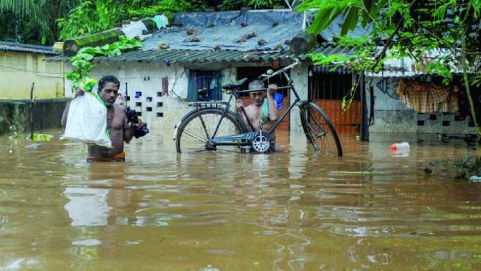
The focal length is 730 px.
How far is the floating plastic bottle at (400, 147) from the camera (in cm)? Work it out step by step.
Endpoints: (390, 147), (409, 145)
Real span ≈ 33.0 cm
Span in the image = √((409 - 390)² + (147 - 145)²) = 19 px
Distance = focal length × real span / span in the image = 730 × 33.0 / 19 = 1267.9 cm
